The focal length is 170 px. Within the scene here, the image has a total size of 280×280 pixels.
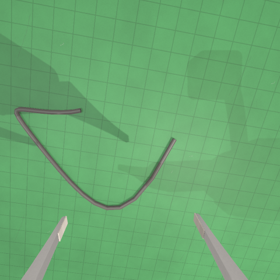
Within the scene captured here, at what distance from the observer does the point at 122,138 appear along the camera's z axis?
0.192 meters

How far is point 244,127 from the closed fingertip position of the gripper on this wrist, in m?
0.169

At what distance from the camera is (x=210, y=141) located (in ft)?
0.668

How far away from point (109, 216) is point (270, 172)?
209mm

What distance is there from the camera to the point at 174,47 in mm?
176

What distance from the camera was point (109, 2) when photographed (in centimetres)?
15.9

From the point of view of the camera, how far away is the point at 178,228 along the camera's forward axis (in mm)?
228

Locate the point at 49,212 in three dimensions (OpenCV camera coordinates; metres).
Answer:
(-0.117, 0.094, 0.204)

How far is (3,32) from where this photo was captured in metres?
0.154

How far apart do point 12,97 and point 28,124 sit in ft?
0.105

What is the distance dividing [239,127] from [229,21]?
11.0 cm

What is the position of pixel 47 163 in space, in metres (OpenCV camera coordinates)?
(-0.111, 0.028, 0.189)

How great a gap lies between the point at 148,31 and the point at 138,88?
0.183 ft

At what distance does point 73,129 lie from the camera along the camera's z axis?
18.3 centimetres

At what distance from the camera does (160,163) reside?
0.652ft

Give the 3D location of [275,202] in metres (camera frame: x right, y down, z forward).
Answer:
(0.173, 0.080, 0.232)

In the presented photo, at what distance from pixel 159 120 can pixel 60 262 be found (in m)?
0.236

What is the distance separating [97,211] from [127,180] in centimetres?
5.8

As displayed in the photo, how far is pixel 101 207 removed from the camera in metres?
0.204
